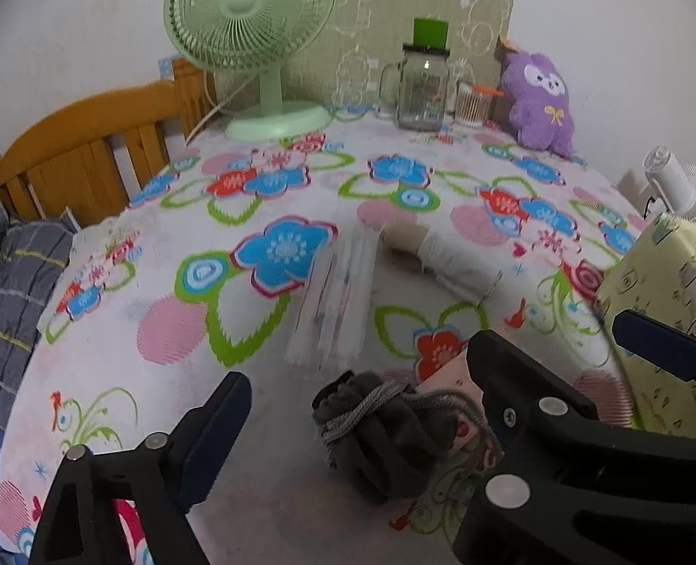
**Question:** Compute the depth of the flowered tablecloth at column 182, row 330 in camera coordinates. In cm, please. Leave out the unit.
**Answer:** 18.8

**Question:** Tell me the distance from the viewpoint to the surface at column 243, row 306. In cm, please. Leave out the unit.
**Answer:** 20.4

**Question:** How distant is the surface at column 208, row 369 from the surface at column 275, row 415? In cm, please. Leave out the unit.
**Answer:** 5.1

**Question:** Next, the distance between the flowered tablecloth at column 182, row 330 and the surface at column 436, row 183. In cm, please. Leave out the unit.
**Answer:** 27.8

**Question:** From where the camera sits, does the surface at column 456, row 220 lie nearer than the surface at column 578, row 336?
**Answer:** Nope.

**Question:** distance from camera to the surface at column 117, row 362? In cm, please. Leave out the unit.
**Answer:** 16.8

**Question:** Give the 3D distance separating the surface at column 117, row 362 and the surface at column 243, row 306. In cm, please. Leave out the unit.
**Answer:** 9.9

